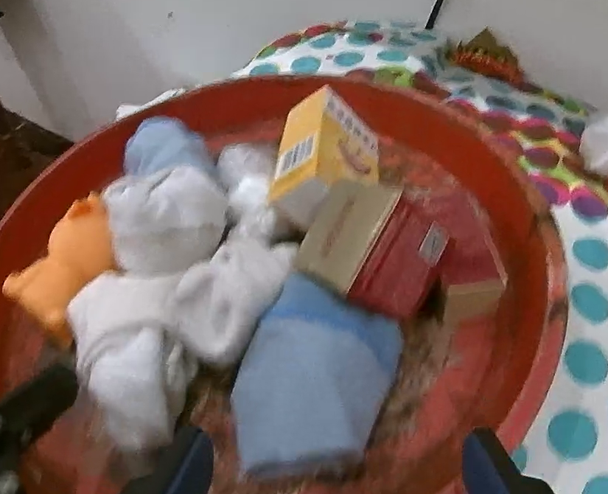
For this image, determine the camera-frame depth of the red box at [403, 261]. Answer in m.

~0.17 m

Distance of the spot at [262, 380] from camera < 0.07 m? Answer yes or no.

no

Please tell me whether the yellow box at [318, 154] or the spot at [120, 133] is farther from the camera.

the spot at [120, 133]

